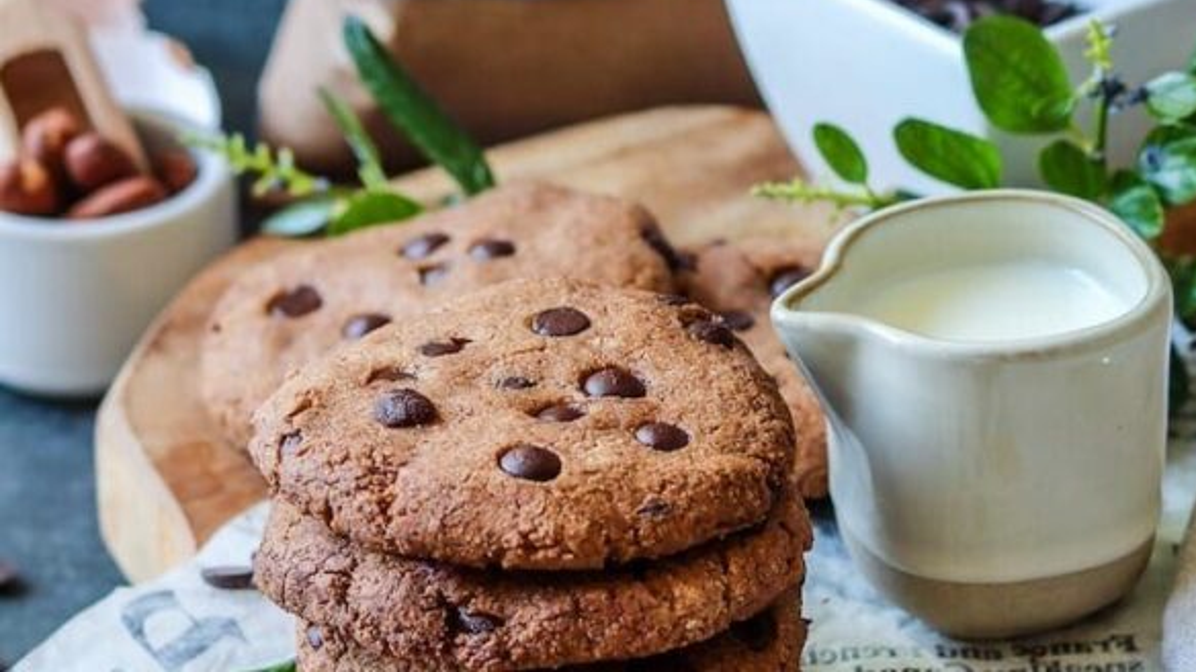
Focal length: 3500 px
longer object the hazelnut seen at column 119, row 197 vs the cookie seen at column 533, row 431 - The cookie.
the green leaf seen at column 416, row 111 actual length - 4.6 centimetres.
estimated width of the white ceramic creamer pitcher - 7.3 centimetres.
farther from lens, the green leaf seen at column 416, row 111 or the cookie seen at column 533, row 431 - The green leaf.
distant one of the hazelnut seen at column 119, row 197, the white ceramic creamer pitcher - The hazelnut.
